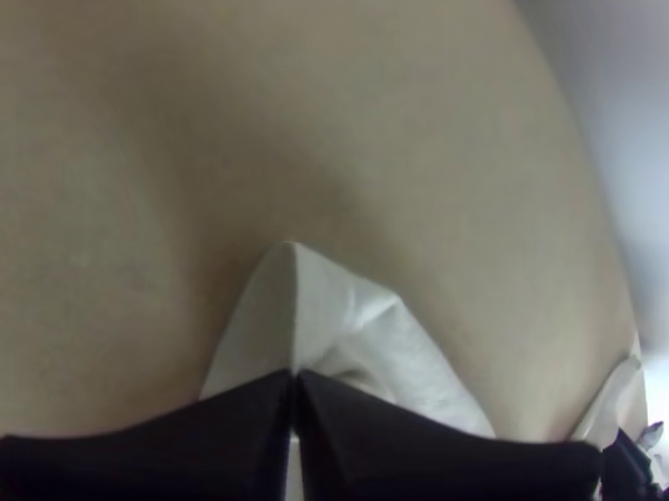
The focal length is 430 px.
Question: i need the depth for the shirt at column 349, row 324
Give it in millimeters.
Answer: around 150 mm

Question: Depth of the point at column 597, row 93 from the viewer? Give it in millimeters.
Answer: around 302 mm

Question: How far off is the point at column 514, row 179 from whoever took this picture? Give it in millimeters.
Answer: around 195 mm

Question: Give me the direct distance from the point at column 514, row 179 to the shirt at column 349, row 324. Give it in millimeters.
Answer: around 112 mm

